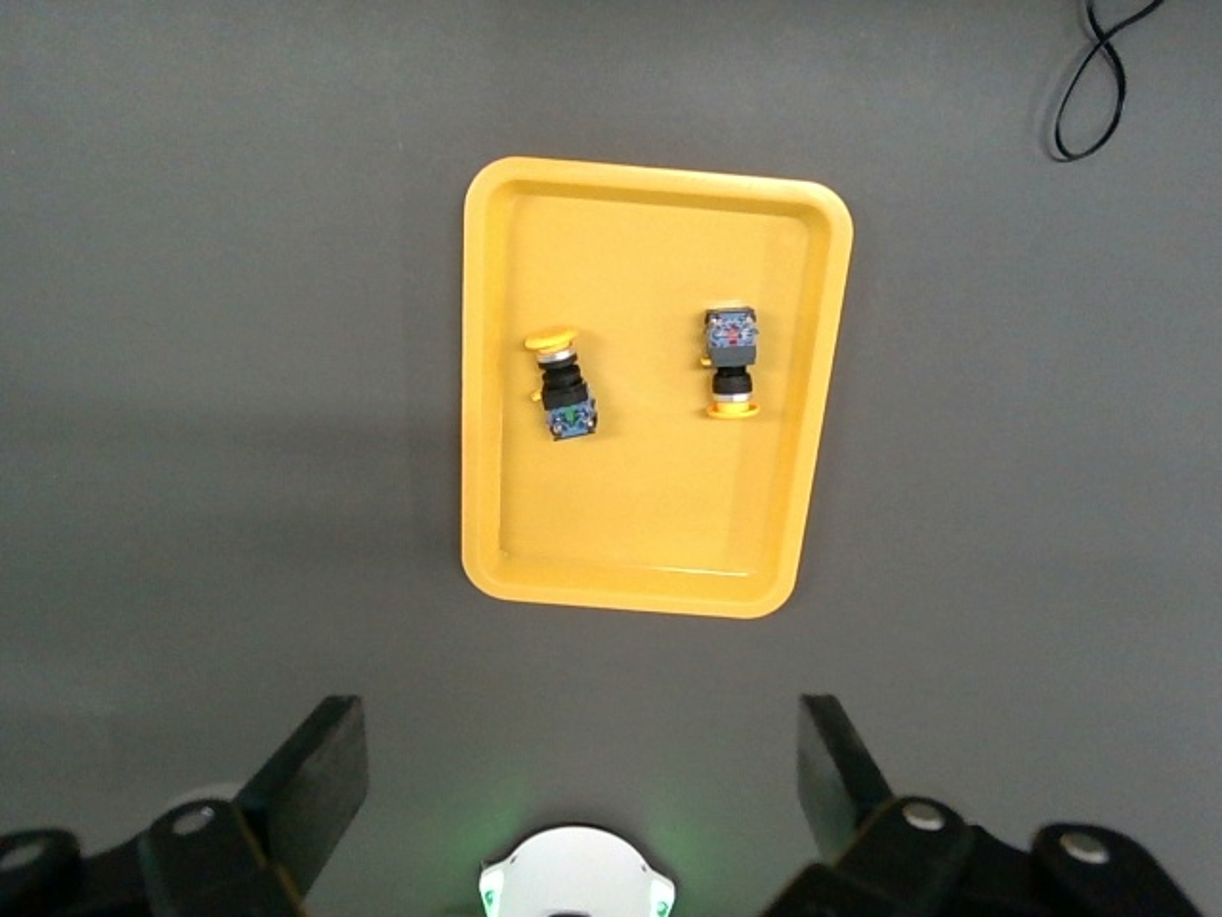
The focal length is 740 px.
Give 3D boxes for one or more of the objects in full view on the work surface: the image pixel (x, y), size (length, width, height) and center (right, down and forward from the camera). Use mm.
- yellow plastic tray: [669, 507]; [330, 261, 30]; [24, -40, 554] mm

